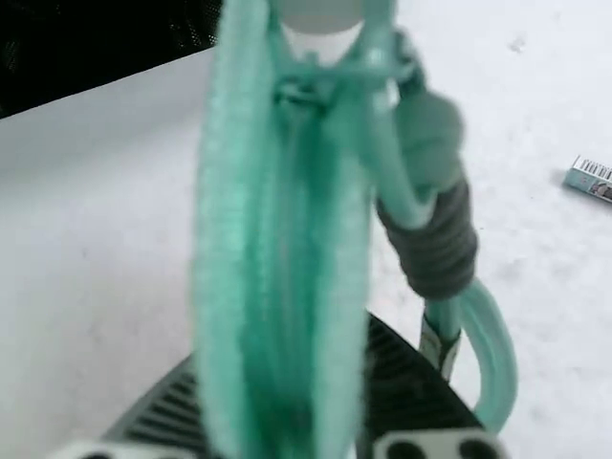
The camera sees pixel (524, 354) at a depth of 24.1 cm.
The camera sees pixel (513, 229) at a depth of 28.8 cm.
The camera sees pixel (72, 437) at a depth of 23.5 cm.
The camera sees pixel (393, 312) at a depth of 26.1 cm.
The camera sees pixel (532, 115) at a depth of 34.9 cm.
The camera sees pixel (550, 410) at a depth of 22.4 cm.
